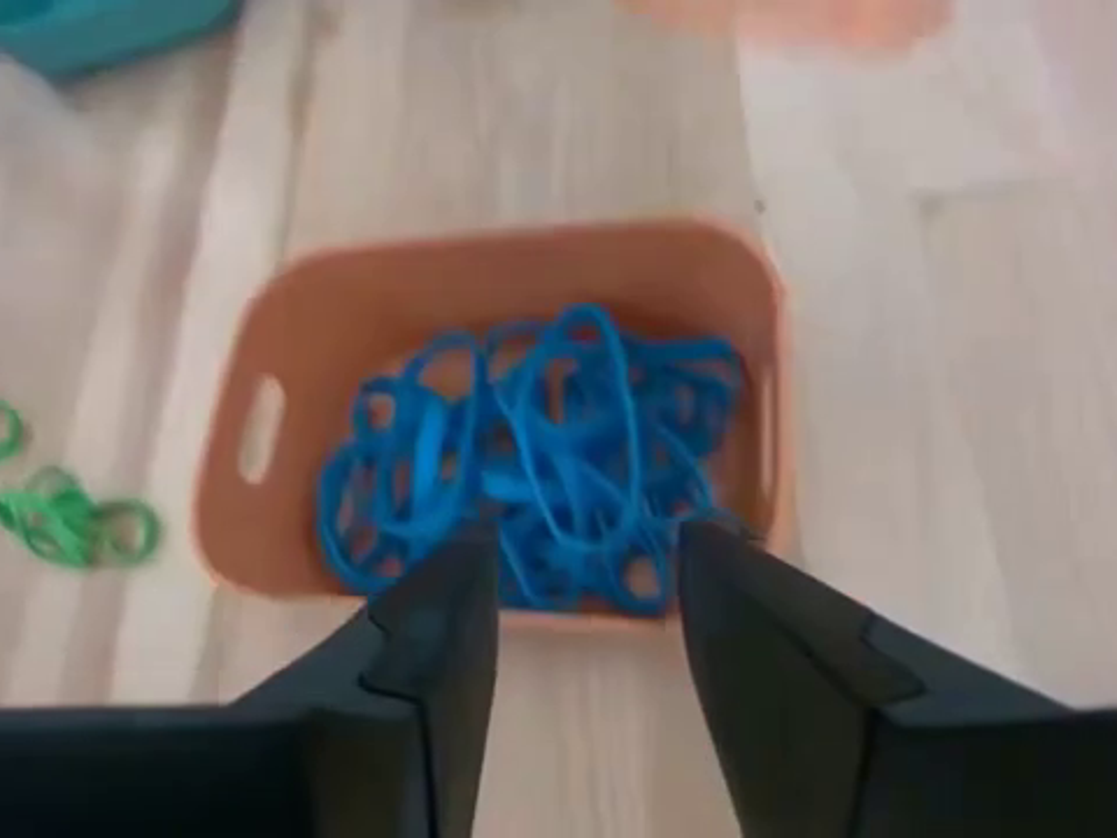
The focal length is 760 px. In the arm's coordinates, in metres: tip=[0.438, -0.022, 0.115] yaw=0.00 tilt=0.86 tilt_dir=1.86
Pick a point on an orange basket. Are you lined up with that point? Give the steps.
Orange basket: pixel (359, 303)
Going straight down, the gripper lands at: (691, 665)
Error right in the image ≈ -0.089 m
Error up in the image ≈ 0.108 m
Image right, in the arm's axes = (cos(yaw), sin(yaw)) = (cos(0.00), sin(0.00)) = (1.000, 0.000)
Image up, in the arm's axes = (-sin(yaw), cos(yaw)) = (0.000, 1.000)
Move = error right × image right + error up × image up = -0.089 × (1.000, 0.000) + 0.108 × (0.000, 1.000) = (-0.089, 0.108) m
Target = tip + move = (0.438, -0.022) + (-0.089, 0.108) = (0.349, 0.086) m
Length of the move = √((-0.089)² + 0.108²) = 0.140 m
Lined up (within 0.02 m)? 0.140 ≥ 0.02, so no
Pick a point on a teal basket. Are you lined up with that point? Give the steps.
Teal basket: pixel (68, 36)
Going straight down, the gripper lands at: (691, 665)
Error right in the image ≈ -0.277 m
Error up in the image ≈ 0.312 m
Image right, in the arm's axes = (cos(yaw), sin(yaw)) = (cos(0.00), sin(0.00)) = (1.000, 0.000)
Image up, in the arm's axes = (-sin(yaw), cos(yaw)) = (0.000, 1.000)
Move = error right × image right + error up × image up = -0.277 × (1.000, 0.000) + 0.312 × (0.000, 1.000) = (-0.277, 0.312) m
Target = tip + move = (0.438, -0.022) + (-0.277, 0.312) = (0.161, 0.290) m
Length of the move = √((-0.277)² + 0.312²) = 0.417 m
Lined up (within 0.02 m)? 0.417 ≥ 0.02, so no
